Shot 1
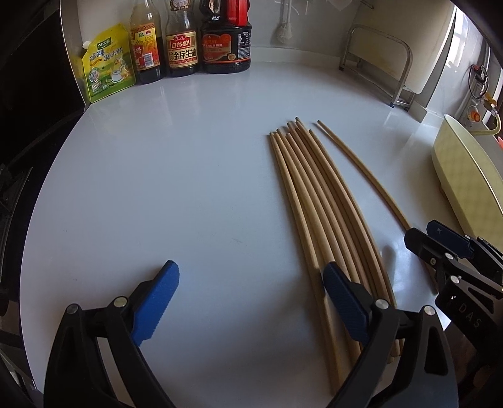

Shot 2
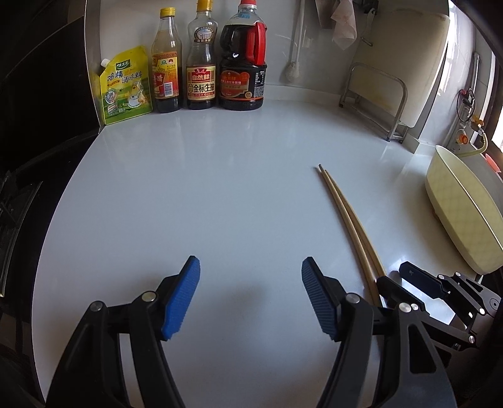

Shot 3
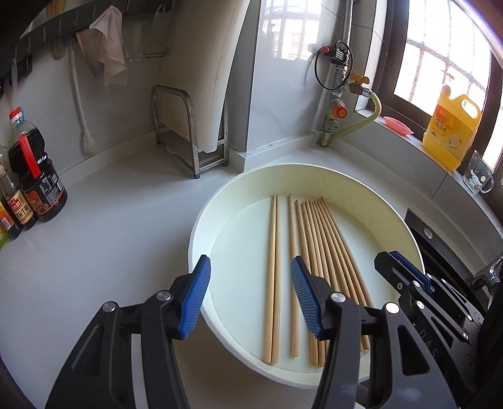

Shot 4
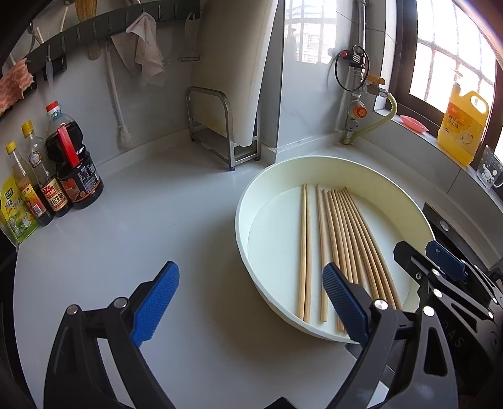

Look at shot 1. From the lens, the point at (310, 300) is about 11.0 centimetres away.
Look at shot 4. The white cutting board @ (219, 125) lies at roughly 37.3 centimetres from the camera.
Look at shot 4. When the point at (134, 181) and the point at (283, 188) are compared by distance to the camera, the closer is the point at (283, 188).
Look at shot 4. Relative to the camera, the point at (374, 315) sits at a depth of 6.0 centimetres.
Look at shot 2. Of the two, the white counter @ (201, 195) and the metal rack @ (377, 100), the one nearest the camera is the white counter.
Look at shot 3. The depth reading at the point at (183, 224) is 28.8 centimetres.
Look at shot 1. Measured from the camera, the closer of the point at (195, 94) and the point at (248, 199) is the point at (248, 199).
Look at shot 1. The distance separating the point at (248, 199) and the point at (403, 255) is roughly 14.5 centimetres.
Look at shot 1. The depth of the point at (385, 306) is 6.2 centimetres.
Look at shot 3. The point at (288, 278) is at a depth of 21.6 centimetres.
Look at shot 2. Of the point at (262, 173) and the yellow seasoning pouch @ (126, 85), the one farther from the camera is the yellow seasoning pouch @ (126, 85).
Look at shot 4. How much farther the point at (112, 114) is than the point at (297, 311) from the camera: 15.5 centimetres.
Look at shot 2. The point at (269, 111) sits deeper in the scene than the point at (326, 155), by 10.0 centimetres.
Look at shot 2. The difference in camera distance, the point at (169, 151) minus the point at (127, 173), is 3.6 centimetres.
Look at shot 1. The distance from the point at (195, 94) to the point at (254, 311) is 29.4 centimetres.
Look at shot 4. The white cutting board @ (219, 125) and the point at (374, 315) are 40.1 centimetres apart.
